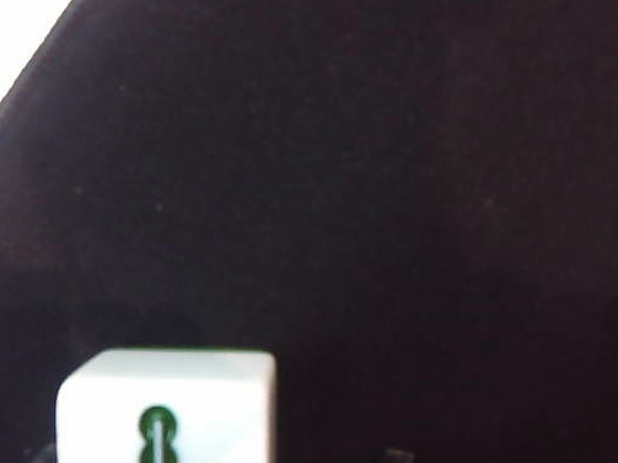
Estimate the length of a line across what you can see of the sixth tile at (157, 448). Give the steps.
True size ≈ 3.4 cm
Endpoints: (58, 448), (274, 448)
Apparent size = 274 − 58 = 216 px
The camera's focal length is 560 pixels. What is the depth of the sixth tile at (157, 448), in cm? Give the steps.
Distance = focal length × true size / apparent size = 560 × 3.4 / 216 = 8.8 cm
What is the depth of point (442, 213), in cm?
9.8
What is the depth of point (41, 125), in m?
0.103
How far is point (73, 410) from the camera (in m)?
0.087
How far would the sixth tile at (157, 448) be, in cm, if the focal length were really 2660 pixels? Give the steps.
Distance = focal length × true size / apparent size = 2660 × 3.4 / 216 = 41.9 cm
